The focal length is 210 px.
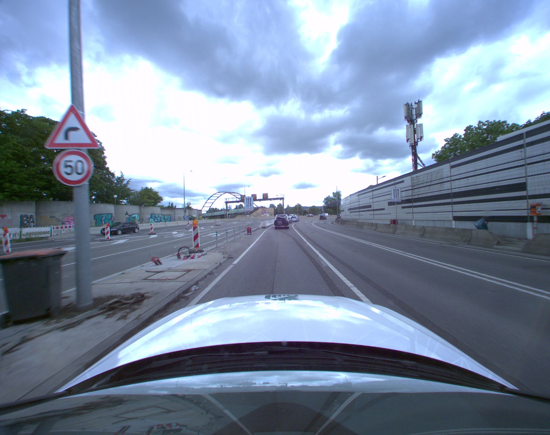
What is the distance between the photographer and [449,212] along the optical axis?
13.6 m

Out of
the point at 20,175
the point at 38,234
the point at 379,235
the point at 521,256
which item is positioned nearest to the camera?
the point at 521,256

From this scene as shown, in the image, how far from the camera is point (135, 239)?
1778 centimetres

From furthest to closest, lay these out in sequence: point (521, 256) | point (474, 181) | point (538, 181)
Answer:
point (474, 181) > point (538, 181) > point (521, 256)

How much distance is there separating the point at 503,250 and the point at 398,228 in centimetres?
862

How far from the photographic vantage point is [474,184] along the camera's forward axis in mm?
11711

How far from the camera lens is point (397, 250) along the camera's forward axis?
9.36m

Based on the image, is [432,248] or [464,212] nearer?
[432,248]

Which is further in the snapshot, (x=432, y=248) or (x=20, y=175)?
(x=20, y=175)

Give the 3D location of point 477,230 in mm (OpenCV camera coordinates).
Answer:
(9920, 714, 10272)

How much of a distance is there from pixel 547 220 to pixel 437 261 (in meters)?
6.14

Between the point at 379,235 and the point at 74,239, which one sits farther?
the point at 74,239

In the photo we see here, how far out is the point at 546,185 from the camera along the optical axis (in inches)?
336

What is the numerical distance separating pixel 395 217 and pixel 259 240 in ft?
46.4

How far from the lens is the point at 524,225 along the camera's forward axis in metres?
9.42

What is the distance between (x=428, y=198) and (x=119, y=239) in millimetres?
25774

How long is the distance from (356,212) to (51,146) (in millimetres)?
31958

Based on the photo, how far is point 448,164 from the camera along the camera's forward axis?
44.2 feet

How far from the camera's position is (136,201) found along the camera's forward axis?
40151 millimetres

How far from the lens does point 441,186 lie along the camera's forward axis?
46.4 feet

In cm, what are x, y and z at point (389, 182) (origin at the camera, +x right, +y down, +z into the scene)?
(1120, -333, 2082)

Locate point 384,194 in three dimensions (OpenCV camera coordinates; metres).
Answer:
(11.32, -2.28, 22.10)

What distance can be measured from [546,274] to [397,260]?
3299 millimetres
